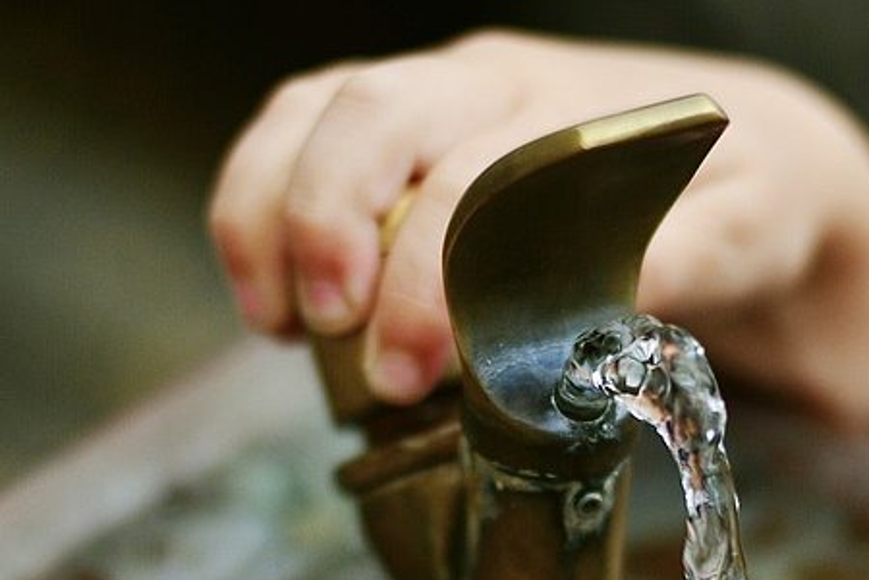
depth to the brass faucet at [526, 495]: 33.5 cm
sensor-to-pixel [530, 298] distance: 32.5 cm
farther of the spout nozzle at [562, 277] and pixel [765, 169]: pixel [765, 169]
